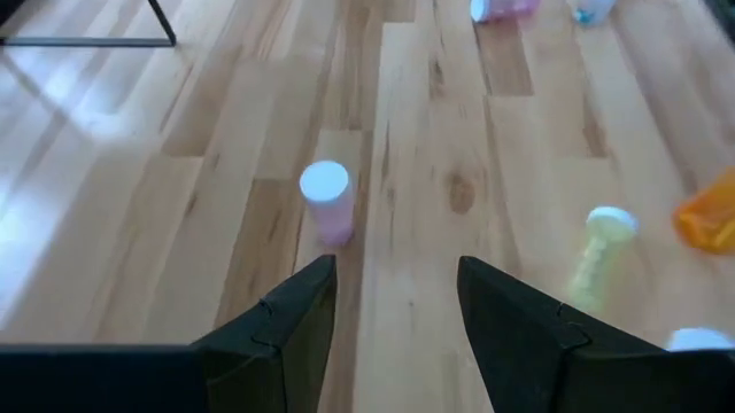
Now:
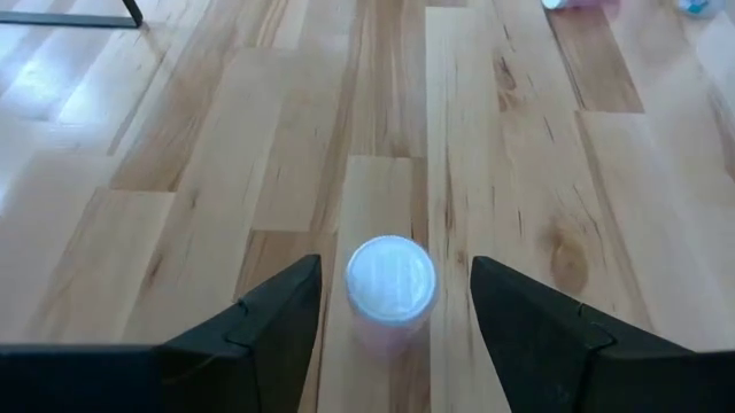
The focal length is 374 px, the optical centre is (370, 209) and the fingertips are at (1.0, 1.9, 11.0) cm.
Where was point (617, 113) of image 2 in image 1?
[514, 96]
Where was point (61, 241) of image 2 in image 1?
[130, 189]
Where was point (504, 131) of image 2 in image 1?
[430, 112]
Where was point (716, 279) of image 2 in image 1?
[559, 204]
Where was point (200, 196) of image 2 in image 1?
[220, 159]
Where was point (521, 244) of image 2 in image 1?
[432, 185]
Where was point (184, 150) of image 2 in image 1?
[208, 130]
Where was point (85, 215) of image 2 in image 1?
[144, 172]
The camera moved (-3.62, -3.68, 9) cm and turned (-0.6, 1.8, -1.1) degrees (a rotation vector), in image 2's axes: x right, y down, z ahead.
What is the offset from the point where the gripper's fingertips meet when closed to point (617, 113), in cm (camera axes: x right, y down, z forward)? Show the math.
Match in image 1: (514, 96)
Lens distortion: small
With the camera's turn undone = (514, 96) rotated by (0.6, -1.8, 1.1) degrees = (503, 96)
Parallax in x = 503 - 617 = -114 px
Pixels from centre = 503 - 370 = 133 px
Depth = (focal length * move right - pixels from centre * move ahead) / parallax = (374 * (-3.62) - 133 * 9) / (-114) = (-1353.88 - 1197) / (-114) = -2550.88 / (-114) = 22.4 cm
Right of the camera: about 15.0 cm
Down from the camera: about -5.9 cm
Offset = (right, down, depth) - fingertips = (15.0, -5.9, 22.4) - (1.0, 1.9, 11.0) = (14.0, -7.8, 11.4) cm
Between the fingers? no
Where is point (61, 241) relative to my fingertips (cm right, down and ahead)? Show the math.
Match in image 1: (130, 189)
Lens distortion: small
With the camera's turn undone = (130, 189) rotated by (0.6, -1.8, 1.1) degrees = (113, 180)
Parallax in y = 180 - 241 = -61 px
Pixels from centre = 180 - 209 = -29 px
Depth = (focal length * move down - pixels from centre * move ahead) / parallax = (374 * (-3.68) - (-29) * 9) / (-61) = (-1376.32 - (-261)) / (-61) = -1115.32 / (-61) = 18.3 cm
Right of the camera: about -15.3 cm
Down from the camera: about 1.6 cm
Offset = (right, down, depth) - fingertips = (-15.3, 1.6, 18.3) - (1.0, 1.9, 11.0) = (-16.3, -0.3, 7.3) cm
Between the fingers? no
